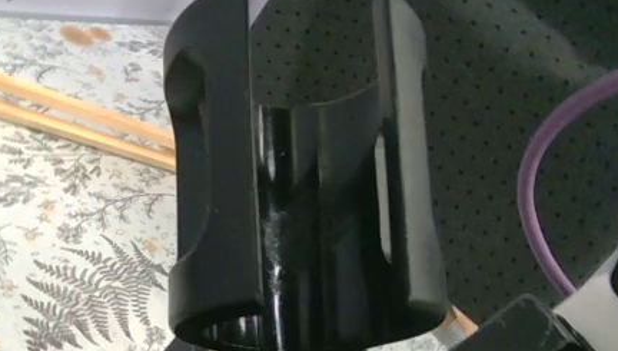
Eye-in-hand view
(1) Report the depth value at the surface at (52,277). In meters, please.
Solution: The camera is 0.478 meters from the surface at (52,277).
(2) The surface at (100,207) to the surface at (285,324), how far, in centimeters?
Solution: They're about 52.1 centimeters apart.
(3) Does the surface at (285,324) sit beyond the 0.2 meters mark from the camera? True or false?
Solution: false
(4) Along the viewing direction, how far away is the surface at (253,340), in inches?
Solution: Its depth is about 3.2 inches.
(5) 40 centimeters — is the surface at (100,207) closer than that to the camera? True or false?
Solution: false
